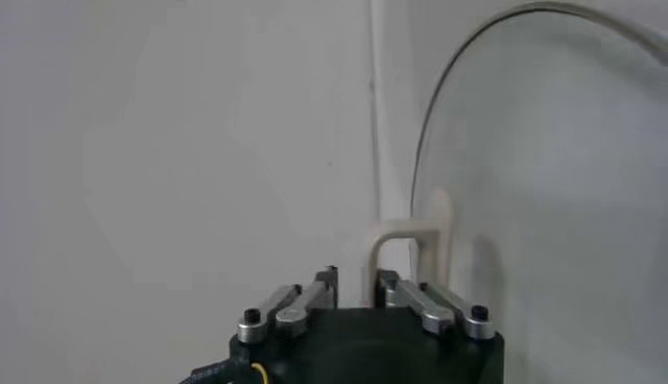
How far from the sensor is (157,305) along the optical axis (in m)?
0.498

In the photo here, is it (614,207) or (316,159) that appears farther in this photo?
(316,159)

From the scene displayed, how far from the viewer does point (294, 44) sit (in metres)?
0.477

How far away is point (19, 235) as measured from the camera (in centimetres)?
46.8

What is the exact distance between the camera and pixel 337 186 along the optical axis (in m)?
0.507

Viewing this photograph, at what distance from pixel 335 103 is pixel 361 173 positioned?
108 mm

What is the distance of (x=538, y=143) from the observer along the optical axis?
6.25 inches

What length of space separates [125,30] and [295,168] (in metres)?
0.289

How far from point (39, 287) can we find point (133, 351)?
0.515 ft

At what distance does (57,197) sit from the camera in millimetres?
467

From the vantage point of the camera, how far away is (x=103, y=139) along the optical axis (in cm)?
46.4

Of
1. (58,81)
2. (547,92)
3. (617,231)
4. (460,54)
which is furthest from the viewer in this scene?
(58,81)

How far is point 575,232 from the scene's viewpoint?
140 mm

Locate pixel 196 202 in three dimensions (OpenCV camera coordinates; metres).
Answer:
(-0.200, 0.011, 0.487)

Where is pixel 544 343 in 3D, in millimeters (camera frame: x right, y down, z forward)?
(100, 71, 163)

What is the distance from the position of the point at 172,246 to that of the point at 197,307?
0.097 m

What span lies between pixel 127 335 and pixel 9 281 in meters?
0.173

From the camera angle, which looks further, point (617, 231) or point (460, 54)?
point (460, 54)

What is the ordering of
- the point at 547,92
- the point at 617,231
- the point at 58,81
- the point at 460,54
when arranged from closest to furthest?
the point at 617,231
the point at 547,92
the point at 460,54
the point at 58,81

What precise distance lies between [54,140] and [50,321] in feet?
0.847

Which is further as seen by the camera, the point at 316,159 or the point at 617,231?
the point at 316,159

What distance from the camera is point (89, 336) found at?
494 mm

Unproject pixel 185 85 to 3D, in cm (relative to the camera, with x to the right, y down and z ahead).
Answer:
(-20.8, -15.1, 46.7)
